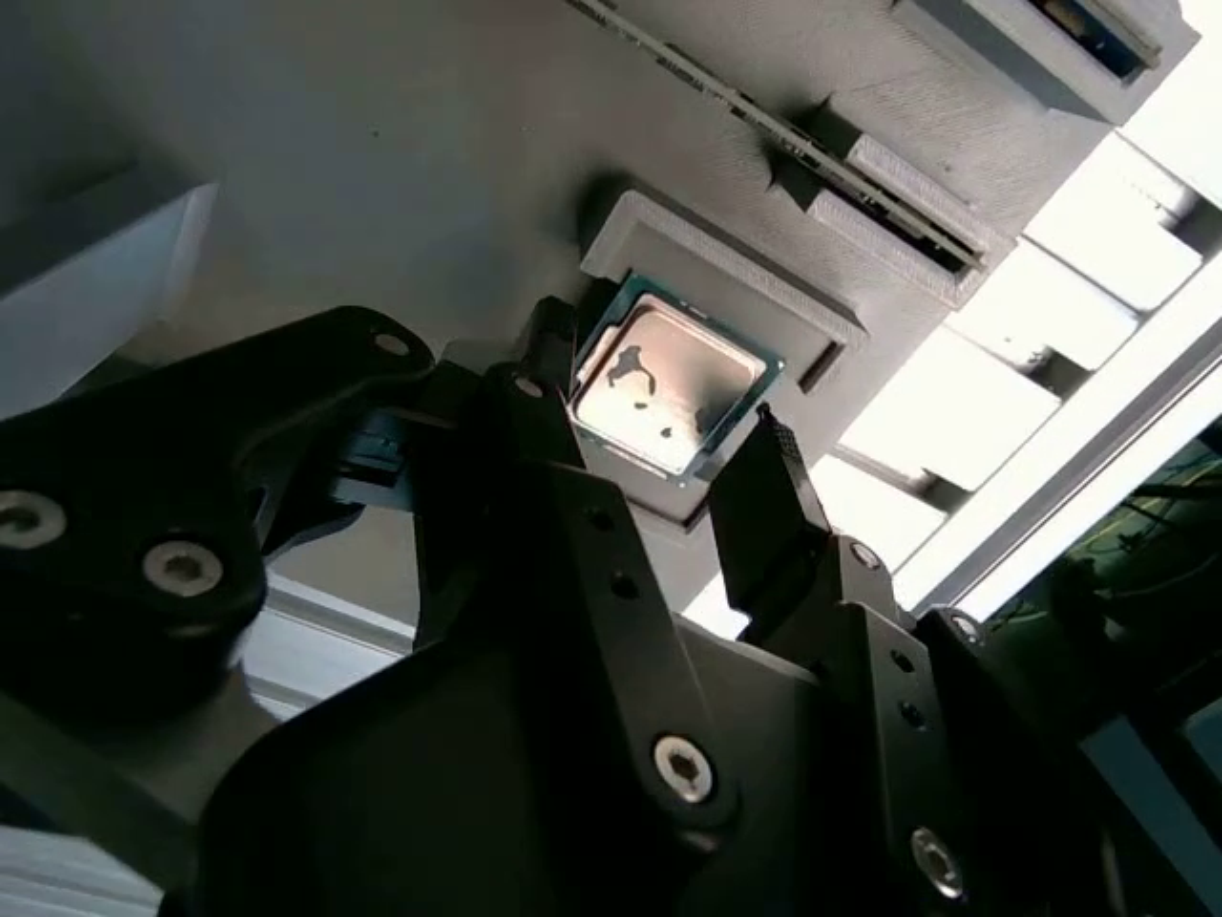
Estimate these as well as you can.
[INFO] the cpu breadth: 3.6 centimeters.
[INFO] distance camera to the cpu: 15.4 centimeters.
